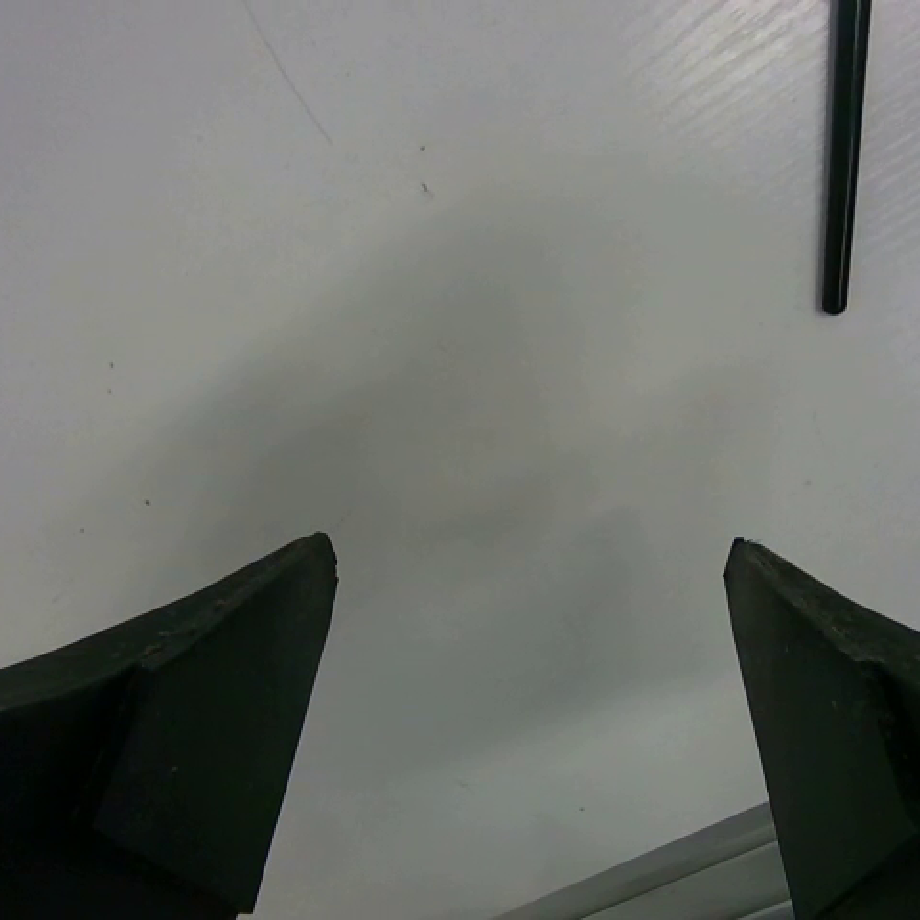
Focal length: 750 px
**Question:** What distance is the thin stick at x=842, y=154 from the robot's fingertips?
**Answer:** It's 11.2 cm.

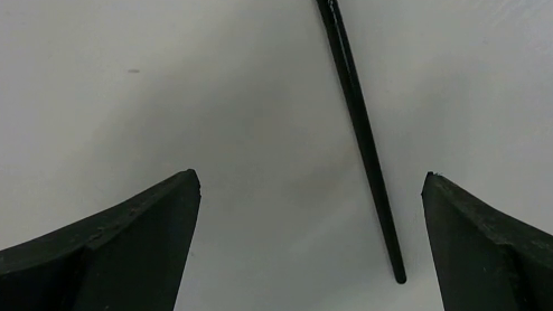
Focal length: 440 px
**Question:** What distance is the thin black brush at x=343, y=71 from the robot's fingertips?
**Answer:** It's 4.8 cm.

